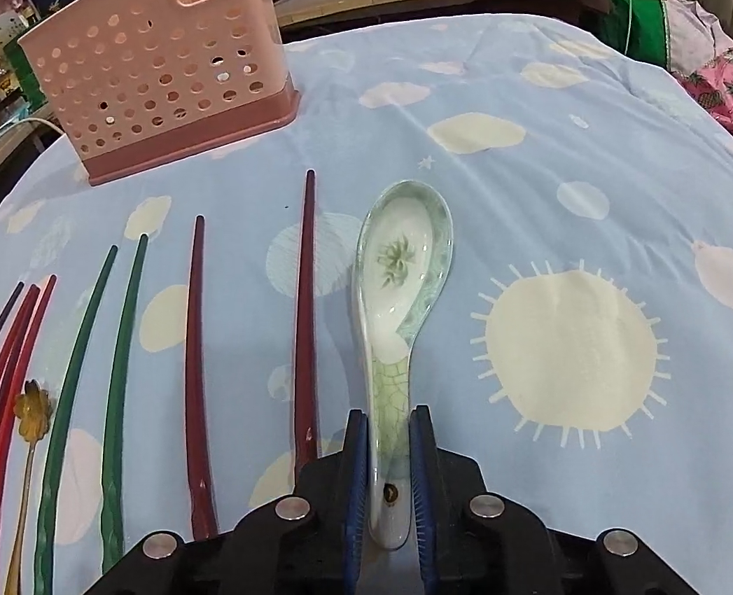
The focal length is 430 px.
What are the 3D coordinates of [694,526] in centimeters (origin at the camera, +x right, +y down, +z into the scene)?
(9.1, 6.3, 8.2)

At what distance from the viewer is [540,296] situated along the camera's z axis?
143 millimetres

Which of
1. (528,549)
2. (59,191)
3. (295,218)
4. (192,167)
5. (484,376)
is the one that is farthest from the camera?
(59,191)

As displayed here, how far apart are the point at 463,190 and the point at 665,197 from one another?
0.322 ft

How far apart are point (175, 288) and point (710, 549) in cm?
22.6

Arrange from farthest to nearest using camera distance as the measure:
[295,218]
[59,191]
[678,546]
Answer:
[59,191] → [295,218] → [678,546]

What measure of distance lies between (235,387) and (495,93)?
0.238 m

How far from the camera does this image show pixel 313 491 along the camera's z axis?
83 mm

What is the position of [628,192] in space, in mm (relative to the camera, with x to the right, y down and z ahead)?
(119, -50, 170)

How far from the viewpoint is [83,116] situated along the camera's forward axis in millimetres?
257

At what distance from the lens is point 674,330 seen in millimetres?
123

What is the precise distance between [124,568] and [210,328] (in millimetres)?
119

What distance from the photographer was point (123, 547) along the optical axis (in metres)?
0.111

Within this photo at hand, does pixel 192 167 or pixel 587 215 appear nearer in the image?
pixel 587 215

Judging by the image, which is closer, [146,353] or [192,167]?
[146,353]

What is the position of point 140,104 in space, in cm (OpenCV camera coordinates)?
(-16.1, -13.8, 25.6)

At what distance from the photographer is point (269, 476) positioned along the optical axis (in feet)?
0.401

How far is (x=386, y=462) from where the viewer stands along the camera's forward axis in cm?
11.4

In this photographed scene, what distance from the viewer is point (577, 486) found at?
101 mm

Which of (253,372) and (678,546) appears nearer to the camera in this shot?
(678,546)

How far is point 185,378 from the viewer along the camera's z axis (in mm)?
151

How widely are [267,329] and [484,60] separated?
0.934 feet

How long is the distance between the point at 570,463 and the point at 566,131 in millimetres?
183
